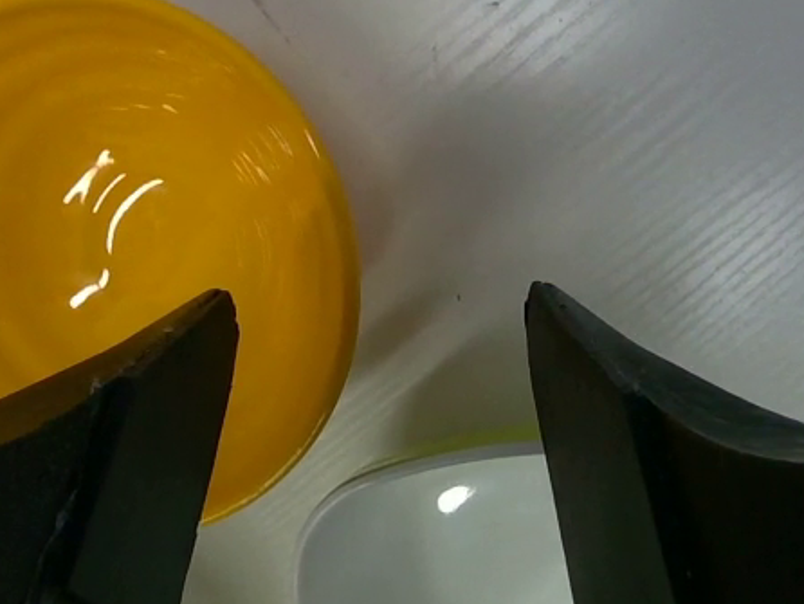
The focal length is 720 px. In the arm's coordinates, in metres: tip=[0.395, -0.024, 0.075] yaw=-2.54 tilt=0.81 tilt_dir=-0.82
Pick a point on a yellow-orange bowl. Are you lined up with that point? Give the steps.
Yellow-orange bowl: pixel (71, 159)
Spot straight below the gripper: (414, 270)
Offset right in the image ≈ -0.087 m
Offset up in the image ≈ 0.032 m
Image right, in the arm's axes = (cos(yaw), sin(yaw)) = (cos(-2.54), sin(-2.54)) = (-0.824, -0.566)
Image up, in the arm's axes = (-sin(yaw), cos(yaw)) = (0.566, -0.824)
Move = offset right × image right + offset up × image up = -0.087 × (-0.824, -0.566) + 0.032 × (0.566, -0.824) = (0.090, 0.023) m
Goal = tip + move = (0.395, -0.024) + (0.090, 0.023) = (0.485, -0.001) m
Length of the move = √(0.090² + 0.023²) = 0.093 m
Lined up (within 0.02 m)? 0.093 ≥ 0.02, so no
